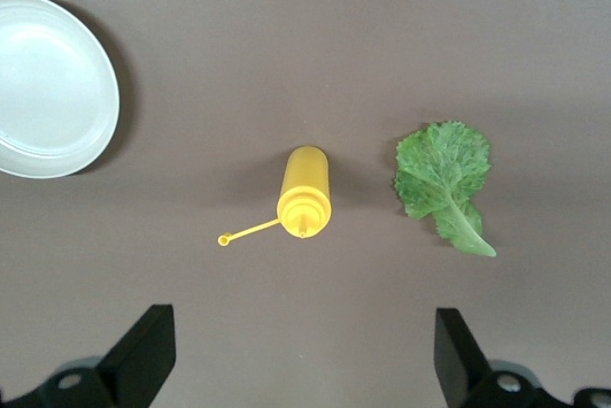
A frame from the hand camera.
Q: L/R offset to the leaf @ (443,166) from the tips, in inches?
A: Looks like 5.3 inches to the right.
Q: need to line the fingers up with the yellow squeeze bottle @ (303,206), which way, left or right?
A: The answer is left.
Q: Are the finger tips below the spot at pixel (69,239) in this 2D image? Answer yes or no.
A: Yes.
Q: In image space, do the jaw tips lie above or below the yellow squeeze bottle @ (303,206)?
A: In the 2D image, the jaw tips are below the yellow squeeze bottle @ (303,206).
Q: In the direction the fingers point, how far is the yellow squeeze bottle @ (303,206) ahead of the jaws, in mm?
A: 210 millimeters from the fingertips.
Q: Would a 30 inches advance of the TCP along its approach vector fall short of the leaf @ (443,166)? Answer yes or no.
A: no
